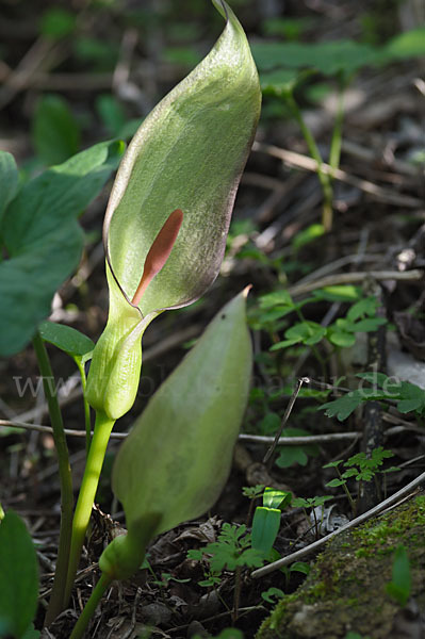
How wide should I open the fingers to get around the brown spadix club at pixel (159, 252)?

About 9 mm across.

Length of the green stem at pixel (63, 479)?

Estimated 132 mm.

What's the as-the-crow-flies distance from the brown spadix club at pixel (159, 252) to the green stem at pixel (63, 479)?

Around 116 mm, point to point.

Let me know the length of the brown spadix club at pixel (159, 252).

I make the brown spadix club at pixel (159, 252) about 49 mm.

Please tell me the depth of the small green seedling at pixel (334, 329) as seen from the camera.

About 543 mm from the camera.

